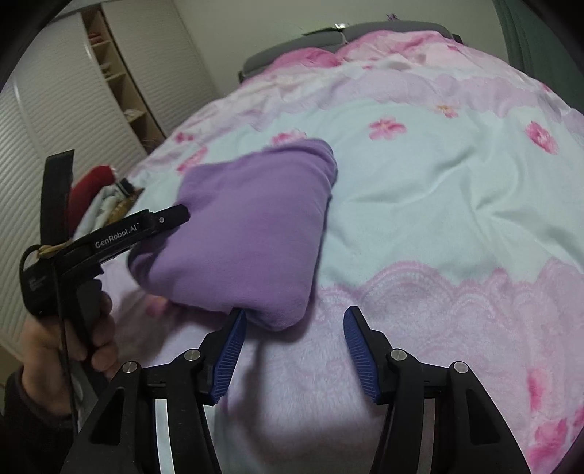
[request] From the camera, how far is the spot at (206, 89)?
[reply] 1.702 m
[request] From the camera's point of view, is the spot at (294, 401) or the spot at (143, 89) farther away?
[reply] the spot at (143, 89)
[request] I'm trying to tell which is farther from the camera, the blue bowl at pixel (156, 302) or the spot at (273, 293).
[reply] I can't spot any blue bowl.
